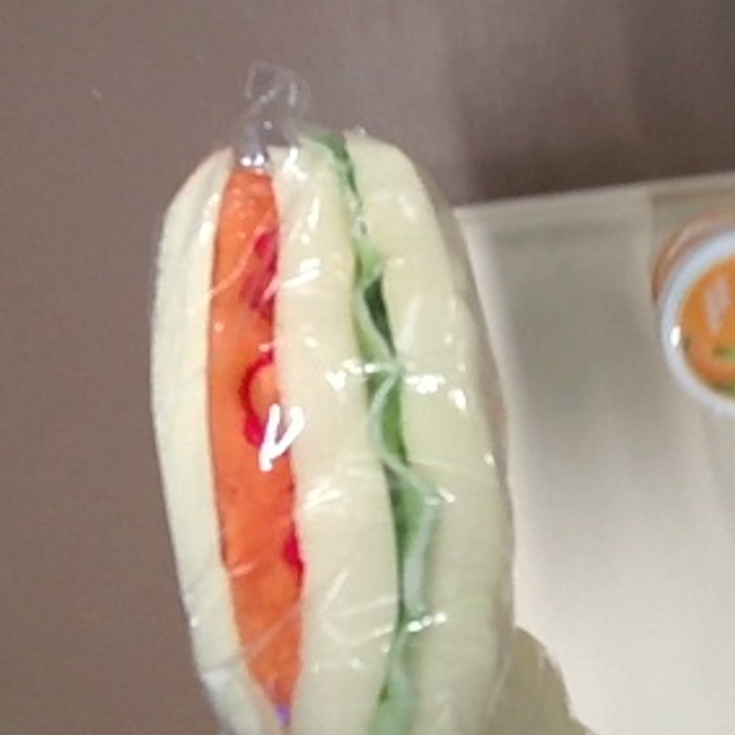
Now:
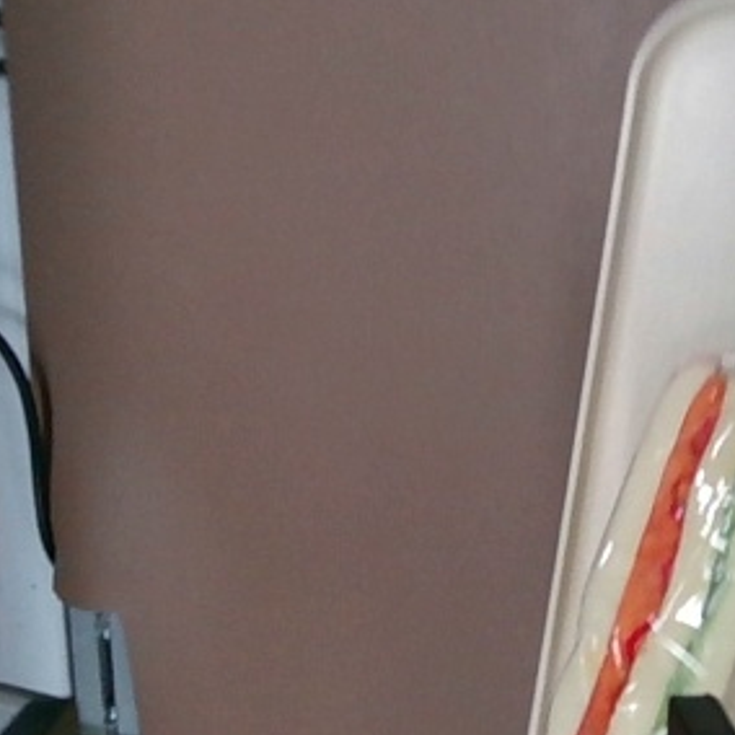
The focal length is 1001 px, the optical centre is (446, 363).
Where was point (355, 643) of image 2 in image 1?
out of view
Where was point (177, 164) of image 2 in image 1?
out of view
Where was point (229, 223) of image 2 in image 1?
[14, 508]
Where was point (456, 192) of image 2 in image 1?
hidden
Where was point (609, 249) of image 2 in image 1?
hidden
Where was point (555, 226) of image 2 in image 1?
hidden
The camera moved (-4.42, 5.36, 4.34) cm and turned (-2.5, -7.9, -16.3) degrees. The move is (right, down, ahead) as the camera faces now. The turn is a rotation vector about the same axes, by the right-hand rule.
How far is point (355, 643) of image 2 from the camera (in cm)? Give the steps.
Same point in image 1: out of view, so can't triangulate
Estimated depth ≈ 42.7 cm
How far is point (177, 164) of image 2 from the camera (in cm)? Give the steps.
Same point in image 1: out of view, so can't triangulate
Estimated depth ≈ 40.7 cm
